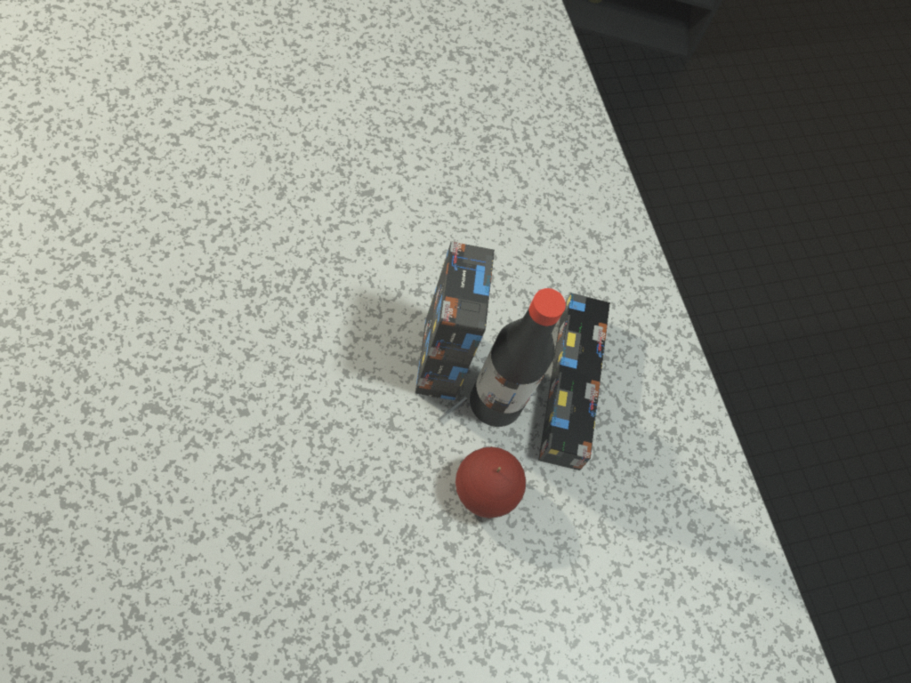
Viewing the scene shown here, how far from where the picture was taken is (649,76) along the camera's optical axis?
2.534 meters

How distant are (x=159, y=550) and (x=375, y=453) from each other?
0.775ft

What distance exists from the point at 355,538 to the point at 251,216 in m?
0.398

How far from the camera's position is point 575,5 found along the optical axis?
8.476 ft

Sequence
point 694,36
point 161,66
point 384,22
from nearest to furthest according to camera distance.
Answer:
point 161,66 → point 384,22 → point 694,36

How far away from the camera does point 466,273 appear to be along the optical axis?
98.1 cm

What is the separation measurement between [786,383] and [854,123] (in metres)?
0.815

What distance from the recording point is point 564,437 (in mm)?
1067

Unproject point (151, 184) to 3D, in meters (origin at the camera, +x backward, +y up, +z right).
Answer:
(-1.163, 0.181, -0.350)

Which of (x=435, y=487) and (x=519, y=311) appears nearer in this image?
(x=435, y=487)

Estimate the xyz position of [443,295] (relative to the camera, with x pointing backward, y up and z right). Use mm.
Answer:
(-966, 44, -12)

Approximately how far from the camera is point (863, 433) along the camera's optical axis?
85.72 inches

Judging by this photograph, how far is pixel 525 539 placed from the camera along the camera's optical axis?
105.2cm

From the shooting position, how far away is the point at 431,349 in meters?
1.005

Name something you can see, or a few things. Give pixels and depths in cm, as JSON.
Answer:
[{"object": "box", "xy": [455, 320], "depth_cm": 95.5}]

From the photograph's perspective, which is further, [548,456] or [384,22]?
[384,22]

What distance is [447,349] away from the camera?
3.289 ft

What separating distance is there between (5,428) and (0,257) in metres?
0.200
